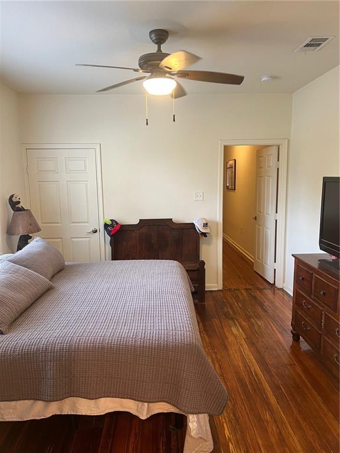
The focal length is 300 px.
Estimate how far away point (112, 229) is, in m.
3.928
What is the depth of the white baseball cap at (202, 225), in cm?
395.7
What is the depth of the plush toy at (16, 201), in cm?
338.3
